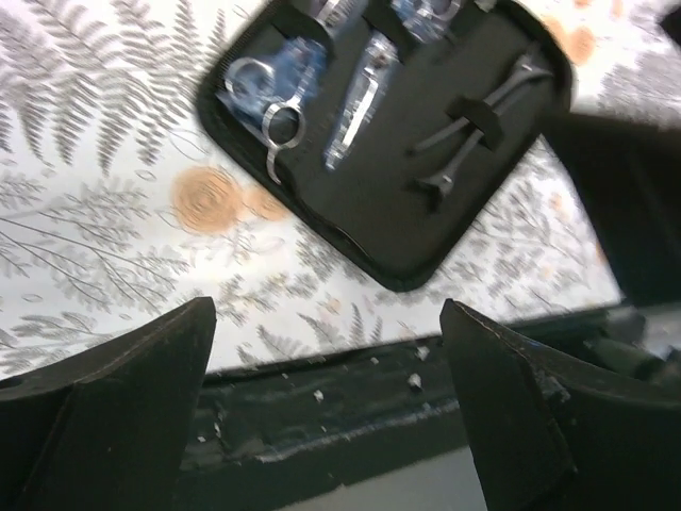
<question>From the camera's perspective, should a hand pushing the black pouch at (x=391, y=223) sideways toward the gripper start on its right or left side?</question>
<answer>Right.</answer>
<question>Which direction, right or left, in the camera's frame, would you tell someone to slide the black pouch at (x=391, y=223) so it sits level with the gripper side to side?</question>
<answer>Left.</answer>
